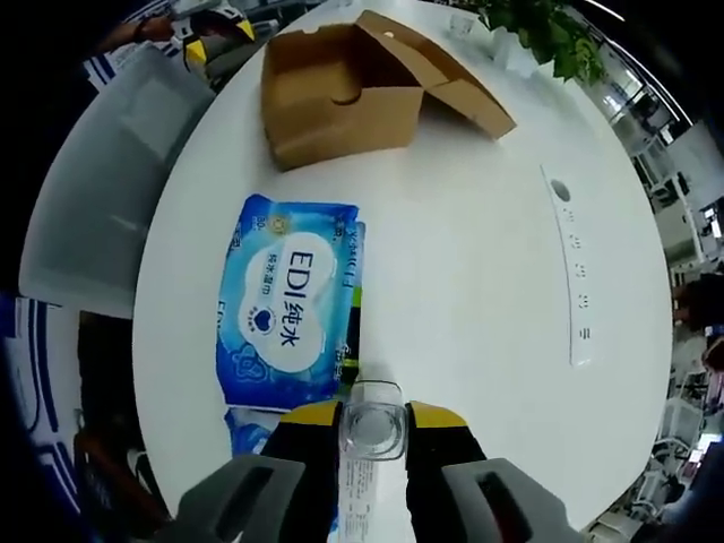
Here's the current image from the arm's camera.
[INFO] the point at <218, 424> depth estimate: 181 mm
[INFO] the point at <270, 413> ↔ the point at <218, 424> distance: 97 mm
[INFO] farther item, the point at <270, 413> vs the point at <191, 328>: The point at <191, 328>
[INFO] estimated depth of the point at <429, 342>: 210 mm
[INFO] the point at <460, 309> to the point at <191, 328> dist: 277 mm
